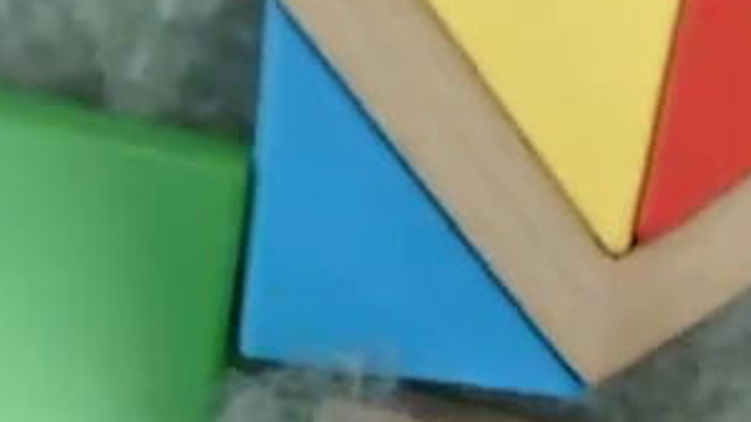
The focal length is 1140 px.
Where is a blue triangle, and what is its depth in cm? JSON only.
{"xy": [370, 234], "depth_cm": 9.9}
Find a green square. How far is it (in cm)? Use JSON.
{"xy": [28, 272], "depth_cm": 9.8}
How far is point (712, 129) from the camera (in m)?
0.10
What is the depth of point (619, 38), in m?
0.09
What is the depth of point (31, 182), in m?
0.10
